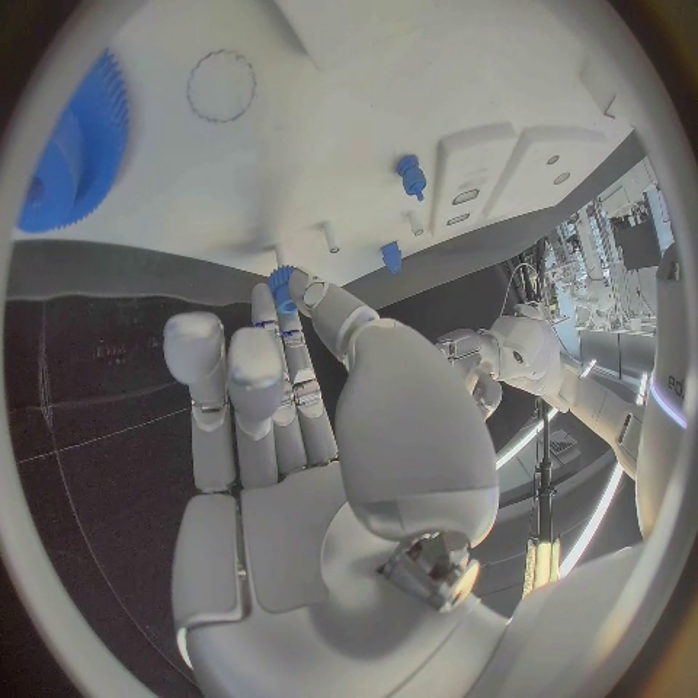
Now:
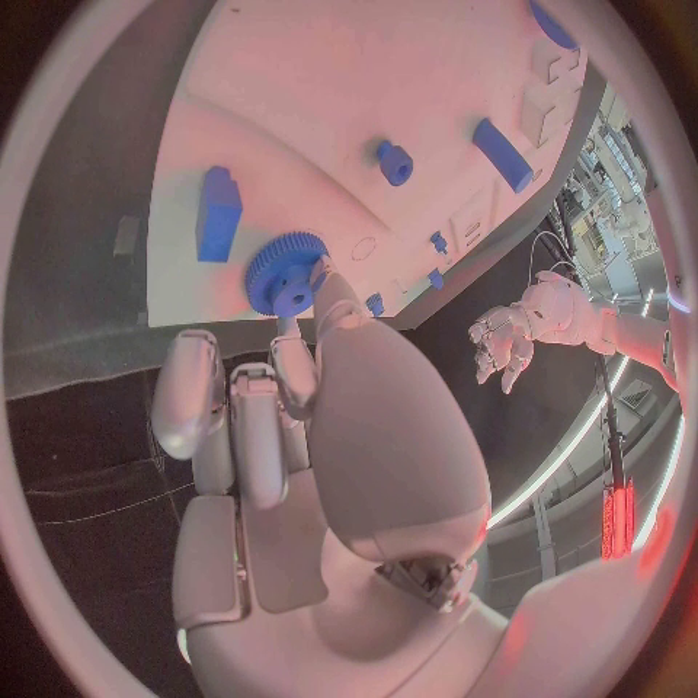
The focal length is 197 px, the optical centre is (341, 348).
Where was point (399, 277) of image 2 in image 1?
[332, 221]
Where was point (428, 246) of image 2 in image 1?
[392, 182]
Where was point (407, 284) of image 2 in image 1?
[348, 245]
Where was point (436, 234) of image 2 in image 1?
[413, 162]
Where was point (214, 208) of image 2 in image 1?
moved
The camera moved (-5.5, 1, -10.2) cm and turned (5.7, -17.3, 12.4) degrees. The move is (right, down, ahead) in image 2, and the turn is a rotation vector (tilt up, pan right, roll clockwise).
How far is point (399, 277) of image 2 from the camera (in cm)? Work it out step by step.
Same point in image 1: (332, 221)
Lens distortion: too large to triangulate
Depth by eye ≈ 24.6 cm
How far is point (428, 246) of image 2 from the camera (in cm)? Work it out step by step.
Same point in image 1: (392, 182)
Lens distortion: too large to triangulate
Depth by eye ≈ 21.1 cm
